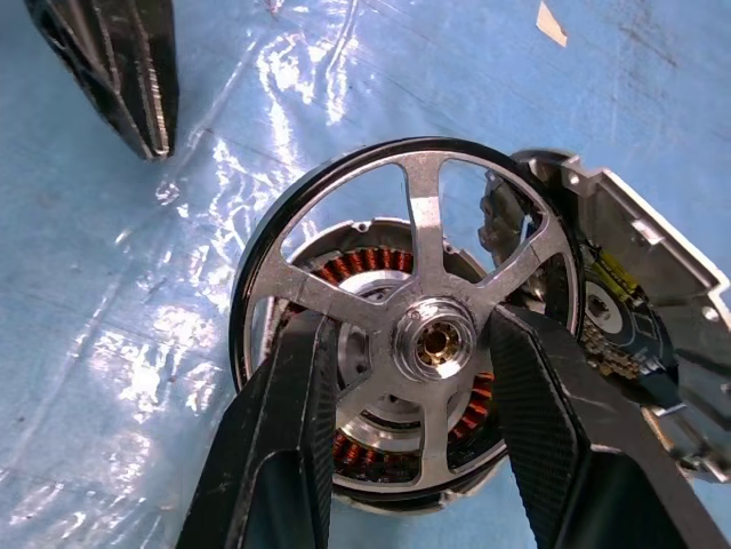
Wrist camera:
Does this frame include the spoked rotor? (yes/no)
yes
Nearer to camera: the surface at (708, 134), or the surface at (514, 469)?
The surface at (514, 469), it seems.
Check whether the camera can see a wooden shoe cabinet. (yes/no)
no
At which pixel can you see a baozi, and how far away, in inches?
No baozi in view, so I can't say.
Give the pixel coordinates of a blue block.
The camera can't see the blue block from here.
